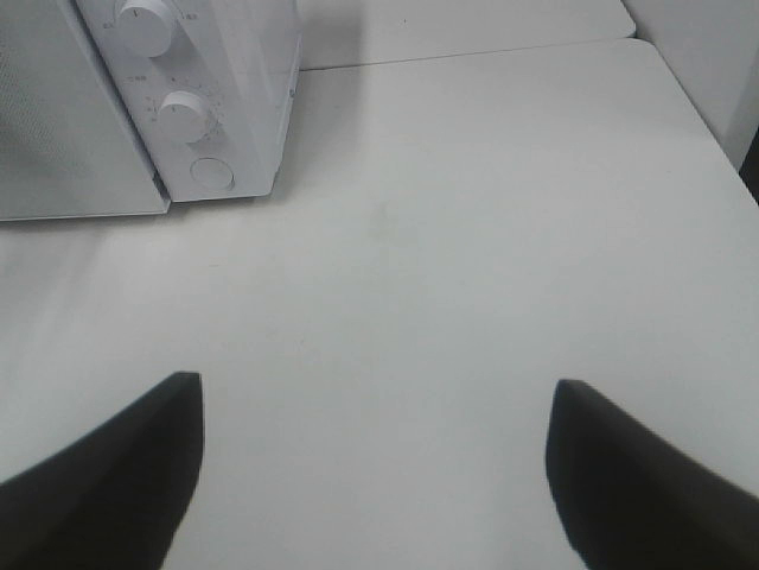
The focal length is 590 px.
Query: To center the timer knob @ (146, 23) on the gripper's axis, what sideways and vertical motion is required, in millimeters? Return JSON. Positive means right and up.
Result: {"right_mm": -152, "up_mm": 80}
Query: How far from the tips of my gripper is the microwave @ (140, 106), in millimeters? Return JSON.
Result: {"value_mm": 424}
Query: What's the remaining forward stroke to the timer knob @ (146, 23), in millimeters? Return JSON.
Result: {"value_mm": 340}
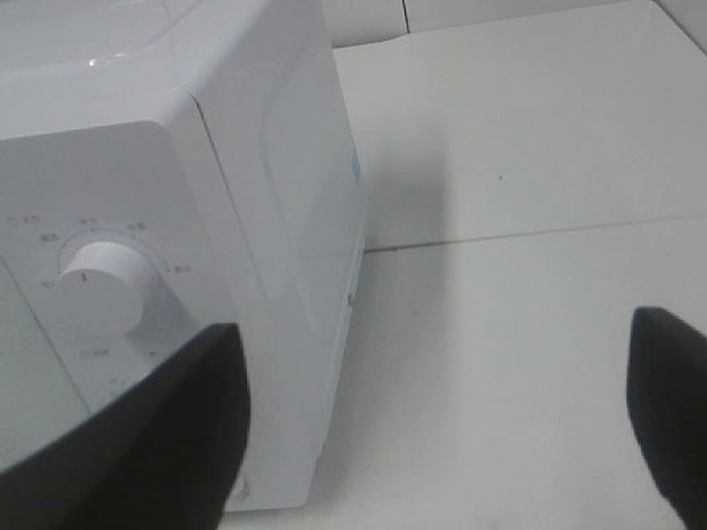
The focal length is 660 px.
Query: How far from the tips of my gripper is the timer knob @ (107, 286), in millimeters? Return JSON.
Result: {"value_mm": 196}
